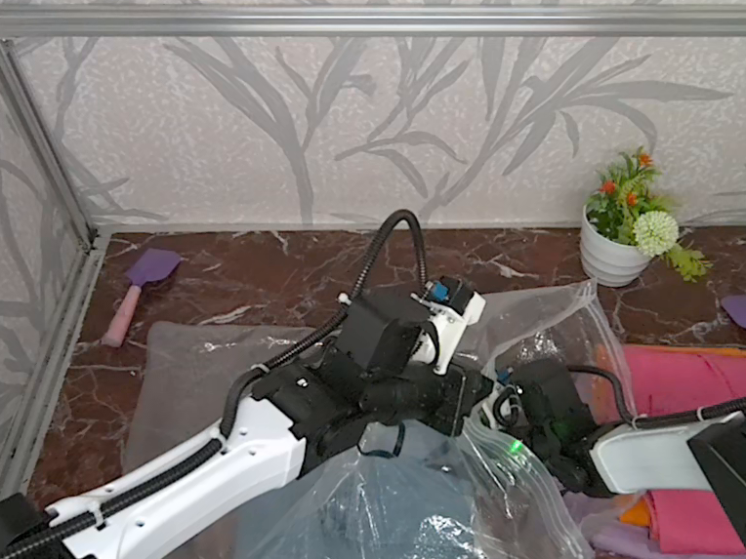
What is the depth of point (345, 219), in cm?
125.9
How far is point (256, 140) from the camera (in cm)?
113.7
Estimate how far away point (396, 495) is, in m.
0.793
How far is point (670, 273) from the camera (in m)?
1.068
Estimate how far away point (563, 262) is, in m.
1.189
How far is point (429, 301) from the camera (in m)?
0.691
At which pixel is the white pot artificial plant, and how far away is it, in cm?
(628, 219), 103.0 cm
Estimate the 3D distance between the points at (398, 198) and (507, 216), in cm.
19.5
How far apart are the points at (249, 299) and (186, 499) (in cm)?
68.1
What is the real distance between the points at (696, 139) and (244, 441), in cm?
92.6
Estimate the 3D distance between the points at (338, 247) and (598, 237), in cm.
42.4
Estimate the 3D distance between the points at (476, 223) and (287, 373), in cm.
73.8
